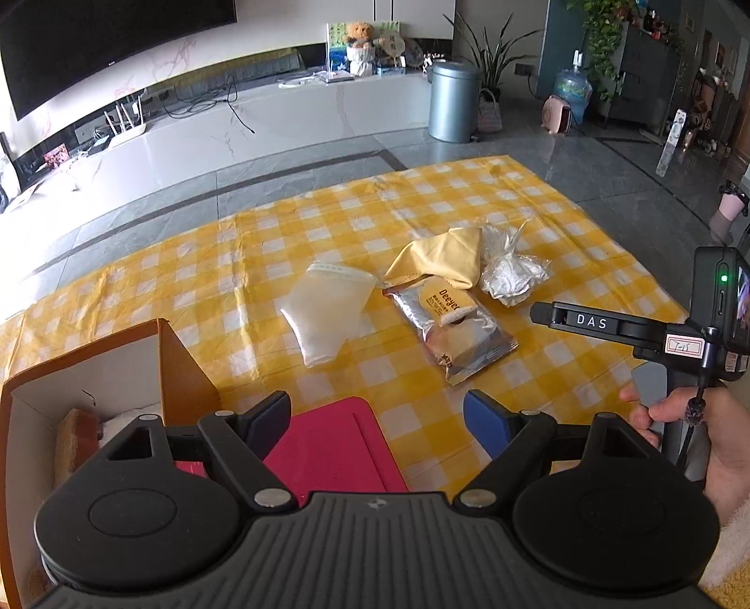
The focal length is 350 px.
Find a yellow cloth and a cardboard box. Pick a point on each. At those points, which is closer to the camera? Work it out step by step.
Yellow cloth: pixel (451, 254), depth: about 35.3 cm
Cardboard box: pixel (139, 367), depth: about 24.5 cm
Comparison: 24.5 < 35.3
Answer: cardboard box
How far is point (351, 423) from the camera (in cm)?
17.8
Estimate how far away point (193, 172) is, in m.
1.364
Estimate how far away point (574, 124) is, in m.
1.887
